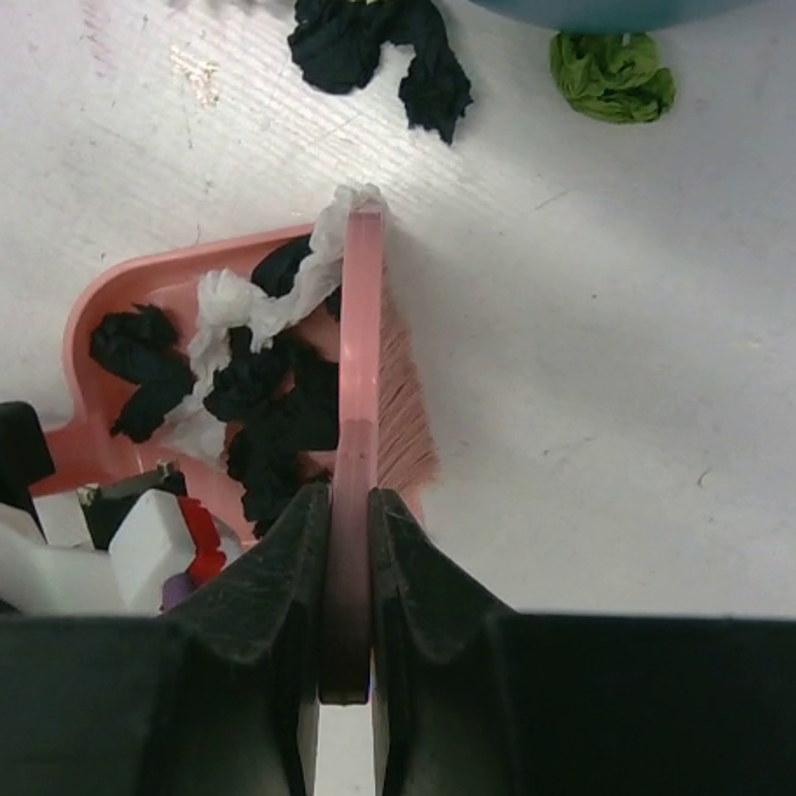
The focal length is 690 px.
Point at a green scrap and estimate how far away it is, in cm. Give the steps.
Location: (613, 79)
Opposite edges: (554, 78), (672, 78)
Size in the image = 672 - 554 = 118 px
Physical size ≈ 4.1 cm
Distance from the camera = focal length × physical size / size in the image = 690 × 4.1 / 118 = 24.0 cm
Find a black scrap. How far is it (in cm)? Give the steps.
Location: (131, 341)
Opposite edges: (127, 312), (158, 427)
Size in the image = √((158 - 127)² + (427 - 312)²) = 119 px
Physical size ≈ 4.8 cm
Distance from the camera = focal length × physical size / size in the image = 690 × 4.8 / 119 = 27.8 cm
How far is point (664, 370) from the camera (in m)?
0.274
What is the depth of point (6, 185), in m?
0.280
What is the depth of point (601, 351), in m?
0.274
